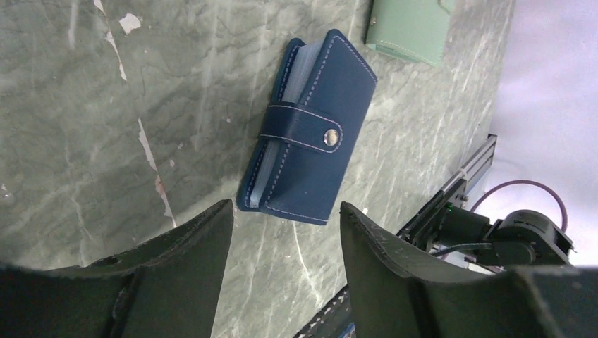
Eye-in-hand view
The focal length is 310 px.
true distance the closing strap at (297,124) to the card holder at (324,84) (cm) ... 3
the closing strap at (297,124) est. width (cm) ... 2
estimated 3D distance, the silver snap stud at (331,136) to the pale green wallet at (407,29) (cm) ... 11
